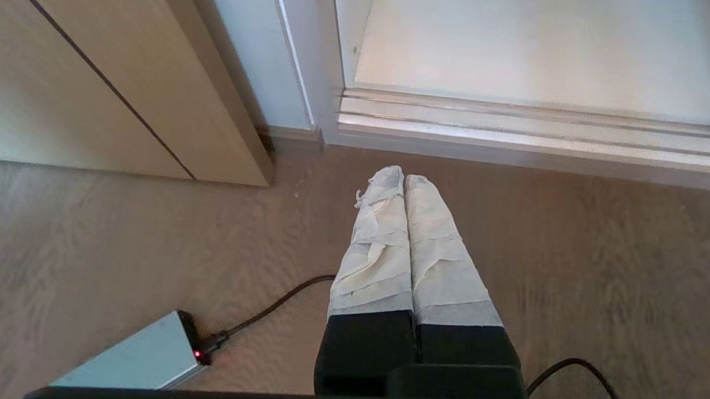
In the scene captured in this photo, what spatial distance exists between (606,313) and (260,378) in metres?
0.603

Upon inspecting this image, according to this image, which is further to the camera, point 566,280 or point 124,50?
point 566,280

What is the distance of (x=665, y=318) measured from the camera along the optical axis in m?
0.660

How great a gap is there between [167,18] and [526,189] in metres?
0.677

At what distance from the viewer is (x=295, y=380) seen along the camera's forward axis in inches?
24.90

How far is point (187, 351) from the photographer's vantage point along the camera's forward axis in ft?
1.995

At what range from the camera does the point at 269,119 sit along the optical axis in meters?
0.750

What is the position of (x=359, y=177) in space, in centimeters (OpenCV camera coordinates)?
(1.0, -4.6, 79.4)

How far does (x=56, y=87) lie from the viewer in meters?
0.548

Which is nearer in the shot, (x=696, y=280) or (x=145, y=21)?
(x=145, y=21)

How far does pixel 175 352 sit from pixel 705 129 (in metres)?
1.040

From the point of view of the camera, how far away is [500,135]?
0.751 m

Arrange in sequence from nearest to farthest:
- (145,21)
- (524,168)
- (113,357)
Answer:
(145,21)
(113,357)
(524,168)

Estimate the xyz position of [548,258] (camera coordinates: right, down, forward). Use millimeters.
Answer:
(361, 110, 715)

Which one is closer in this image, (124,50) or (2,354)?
(124,50)

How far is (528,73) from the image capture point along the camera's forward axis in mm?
801

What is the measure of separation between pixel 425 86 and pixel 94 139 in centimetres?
62.5

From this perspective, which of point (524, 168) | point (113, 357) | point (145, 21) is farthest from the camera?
point (524, 168)

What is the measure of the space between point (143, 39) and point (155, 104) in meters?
0.127

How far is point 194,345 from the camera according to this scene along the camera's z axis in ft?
2.051

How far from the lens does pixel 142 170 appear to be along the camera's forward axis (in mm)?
769

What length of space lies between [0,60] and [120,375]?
0.466m

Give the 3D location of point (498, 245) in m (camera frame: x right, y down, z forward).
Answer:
(0.271, 0.087, 0.729)
